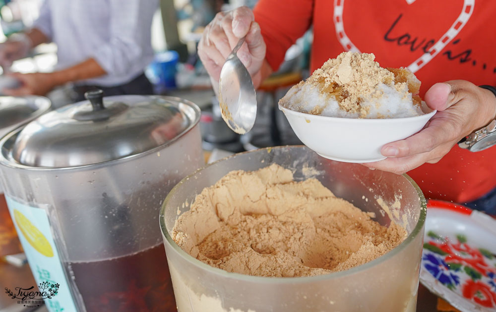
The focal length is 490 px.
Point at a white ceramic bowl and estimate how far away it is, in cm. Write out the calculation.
Location: (352, 134)
Endpoints: (295, 133), (426, 123)
Apparent size = sqrt((426 - 295)^2 + (133 - 123)^2) = 131 px
Actual size: about 12.4 cm
Distance = focal length * actual size / apparent size = 490 * 12.4 / 131 = 46.4 cm
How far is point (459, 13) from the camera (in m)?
0.65
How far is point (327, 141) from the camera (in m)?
0.47
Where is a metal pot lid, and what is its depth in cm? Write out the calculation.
Location: (103, 130)
Endpoints: (12, 149), (198, 110)
Apparent size = sqrt((198 - 12)^2 + (149 - 110)^2) = 190 px
Actual size: about 22.5 cm
Distance = focal length * actual size / apparent size = 490 * 22.5 / 190 = 58.0 cm
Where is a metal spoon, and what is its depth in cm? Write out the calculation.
Location: (236, 93)
Endpoints: (239, 39), (240, 133)
Apparent size = sqrt((240 - 239)^2 + (133 - 39)^2) = 94 px
Actual size: about 10.9 cm
Distance = focal length * actual size / apparent size = 490 * 10.9 / 94 = 56.8 cm
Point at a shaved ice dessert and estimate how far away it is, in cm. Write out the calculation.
Location: (356, 90)
Endpoints: (289, 90), (418, 90)
Apparent size = 418 - 289 = 129 px
Actual size: about 12.6 cm
Distance = focal length * actual size / apparent size = 490 * 12.6 / 129 = 47.9 cm
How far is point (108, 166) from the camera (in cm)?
53.2
